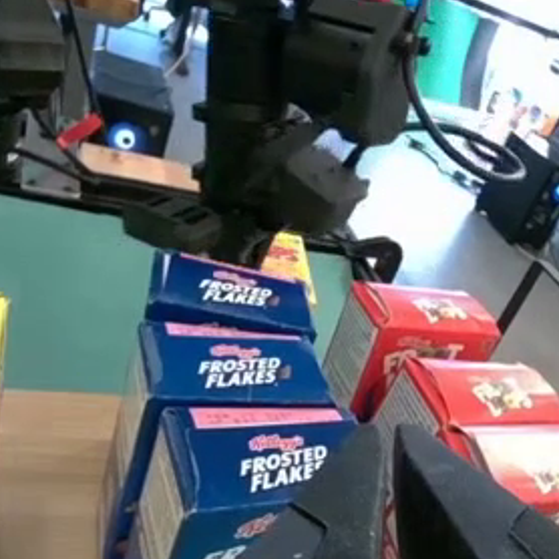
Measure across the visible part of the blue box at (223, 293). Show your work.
Real span: about 6.9 cm
Endpoints: (150, 285), (308, 304)
Span in pixels = sqrt((308 - 150)^2 + (304 - 285)^2) = 159 px
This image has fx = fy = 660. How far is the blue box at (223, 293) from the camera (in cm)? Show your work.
Distance from the camera = focal length * real span / span in pixels = 660 * 6.9 / 159 = 28.6 cm
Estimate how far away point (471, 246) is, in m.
3.139
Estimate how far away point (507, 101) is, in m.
4.603
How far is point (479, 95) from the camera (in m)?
4.649
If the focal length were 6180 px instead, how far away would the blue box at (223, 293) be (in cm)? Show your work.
Distance from the camera = focal length * real span / span in pixels = 6180 * 6.9 / 159 = 268.2 cm
